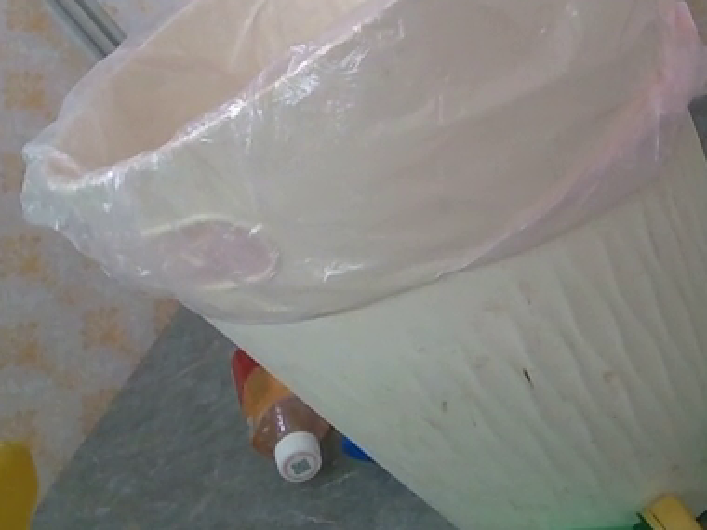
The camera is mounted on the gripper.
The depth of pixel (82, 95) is 35.2 centimetres.
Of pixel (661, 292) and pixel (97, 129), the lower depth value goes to pixel (661, 292).
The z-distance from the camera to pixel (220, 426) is 64.8 centimetres.
